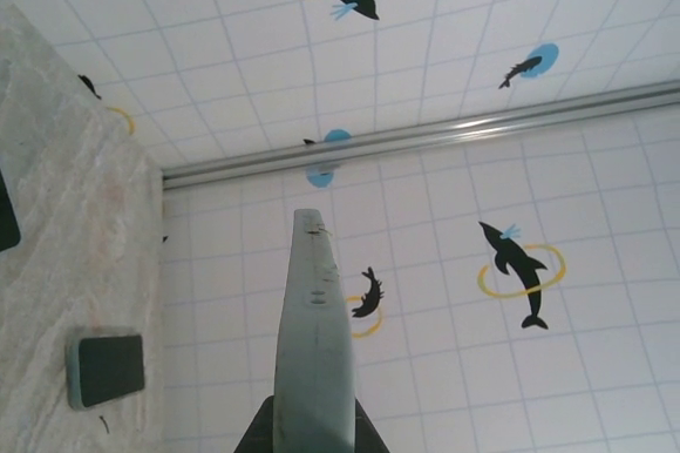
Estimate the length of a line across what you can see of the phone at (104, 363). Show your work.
True span ≈ 7.0 cm
Edges: (103, 336), (107, 400)
Apparent span = √((107 − 103)² + (400 − 336)²) = 64 px
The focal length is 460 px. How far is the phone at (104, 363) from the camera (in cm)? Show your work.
Distance = focal length × true span / apparent span = 460 × 7.0 / 64 = 50.3 cm
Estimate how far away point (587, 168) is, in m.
0.750
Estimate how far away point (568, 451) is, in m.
0.641
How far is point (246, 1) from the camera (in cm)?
51.5
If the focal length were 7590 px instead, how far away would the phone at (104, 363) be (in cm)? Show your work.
Distance = focal length × true span / apparent span = 7590 × 7.0 / 64 = 830.2 cm
